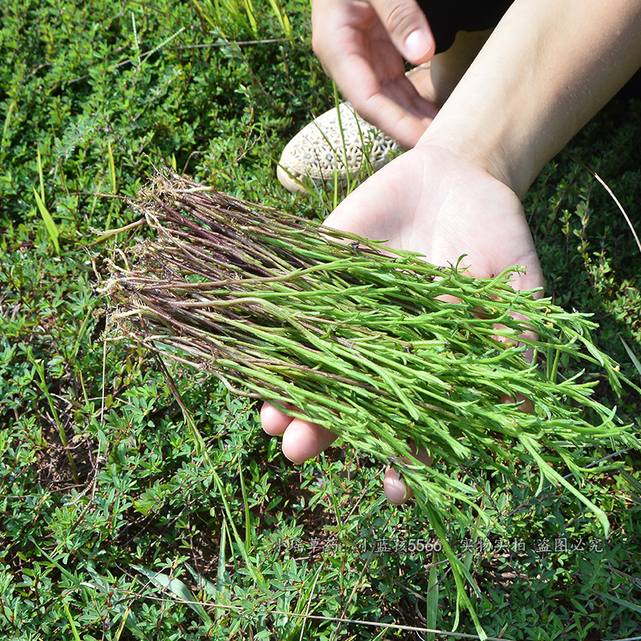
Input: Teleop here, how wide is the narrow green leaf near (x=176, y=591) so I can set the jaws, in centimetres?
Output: Looks like 0.8 cm.
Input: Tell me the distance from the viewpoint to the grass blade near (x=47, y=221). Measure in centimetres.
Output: Estimated at 60.9 cm.
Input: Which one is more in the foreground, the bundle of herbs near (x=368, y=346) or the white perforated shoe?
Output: The bundle of herbs, it seems.
